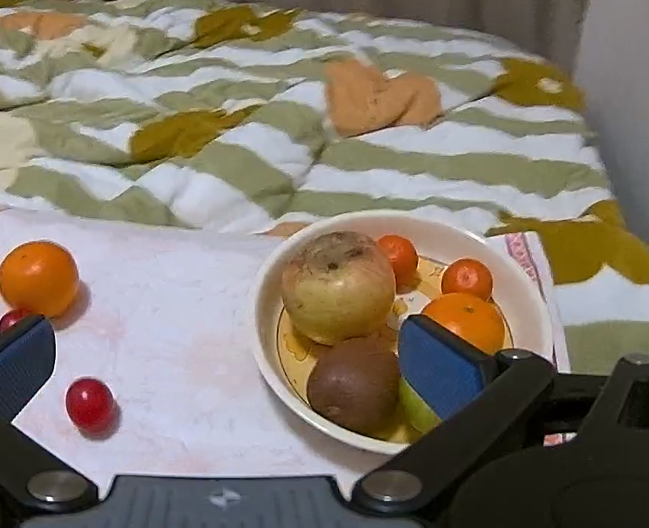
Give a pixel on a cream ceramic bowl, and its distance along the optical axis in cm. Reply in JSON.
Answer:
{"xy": [532, 287], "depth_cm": 38.4}

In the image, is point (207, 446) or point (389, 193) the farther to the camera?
point (389, 193)

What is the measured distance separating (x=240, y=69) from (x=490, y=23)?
0.78m

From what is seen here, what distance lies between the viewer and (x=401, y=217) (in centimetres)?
43.1

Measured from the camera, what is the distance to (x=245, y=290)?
41.0 cm

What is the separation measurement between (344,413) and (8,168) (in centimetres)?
72.5

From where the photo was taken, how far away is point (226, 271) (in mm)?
423

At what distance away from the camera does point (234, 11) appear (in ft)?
3.99

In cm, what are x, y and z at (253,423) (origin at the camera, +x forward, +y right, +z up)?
(33.4, -4.0, -9.7)

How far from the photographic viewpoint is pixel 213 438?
32.5cm

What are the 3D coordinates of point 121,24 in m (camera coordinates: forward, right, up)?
(1.115, -0.436, 0.522)

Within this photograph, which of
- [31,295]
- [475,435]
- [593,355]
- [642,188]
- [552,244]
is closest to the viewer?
[475,435]

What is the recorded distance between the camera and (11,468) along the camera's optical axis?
0.06 meters

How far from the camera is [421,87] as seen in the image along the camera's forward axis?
0.97 m

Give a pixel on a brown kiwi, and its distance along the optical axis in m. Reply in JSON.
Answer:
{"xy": [353, 385], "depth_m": 0.308}

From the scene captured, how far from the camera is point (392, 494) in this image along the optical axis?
0.06 meters

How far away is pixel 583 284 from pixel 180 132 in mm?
609

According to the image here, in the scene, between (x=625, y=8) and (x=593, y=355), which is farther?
(x=625, y=8)

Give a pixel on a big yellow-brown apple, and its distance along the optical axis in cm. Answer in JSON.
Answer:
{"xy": [337, 286], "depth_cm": 33.4}

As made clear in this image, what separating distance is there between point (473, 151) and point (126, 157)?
21.36 inches
